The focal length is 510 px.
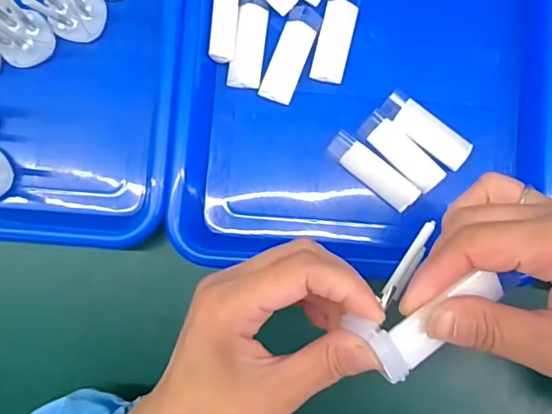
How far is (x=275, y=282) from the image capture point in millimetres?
212

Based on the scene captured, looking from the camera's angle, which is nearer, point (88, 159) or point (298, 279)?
point (298, 279)

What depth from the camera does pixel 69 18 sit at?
34.9cm

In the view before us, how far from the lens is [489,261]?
195mm

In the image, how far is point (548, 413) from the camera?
341 mm

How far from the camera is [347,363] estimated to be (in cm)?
22.1

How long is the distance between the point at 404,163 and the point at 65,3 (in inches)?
9.81

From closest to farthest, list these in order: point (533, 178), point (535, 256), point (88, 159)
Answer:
point (535, 256), point (533, 178), point (88, 159)

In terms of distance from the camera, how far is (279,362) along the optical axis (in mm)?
226

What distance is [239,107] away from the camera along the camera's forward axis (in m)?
0.351

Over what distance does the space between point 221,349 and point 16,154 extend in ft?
0.749

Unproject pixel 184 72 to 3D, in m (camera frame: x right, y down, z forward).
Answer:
(-0.058, -0.087, 0.331)

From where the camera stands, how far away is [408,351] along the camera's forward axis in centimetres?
21.5

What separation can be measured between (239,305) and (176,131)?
15.5cm

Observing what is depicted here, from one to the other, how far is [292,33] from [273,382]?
0.233m

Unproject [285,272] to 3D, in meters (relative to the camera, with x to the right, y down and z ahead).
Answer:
(0.004, 0.027, 0.213)

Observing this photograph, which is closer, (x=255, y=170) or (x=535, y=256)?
(x=535, y=256)

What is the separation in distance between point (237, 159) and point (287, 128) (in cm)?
4.0

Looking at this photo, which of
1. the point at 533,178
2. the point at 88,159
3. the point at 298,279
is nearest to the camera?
the point at 298,279

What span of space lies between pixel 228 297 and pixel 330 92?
18.7 centimetres

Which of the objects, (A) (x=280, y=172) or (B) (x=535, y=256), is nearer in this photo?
(B) (x=535, y=256)

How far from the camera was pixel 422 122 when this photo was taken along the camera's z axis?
33.5 centimetres

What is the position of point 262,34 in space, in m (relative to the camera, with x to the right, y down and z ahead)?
(-0.009, -0.119, 0.349)
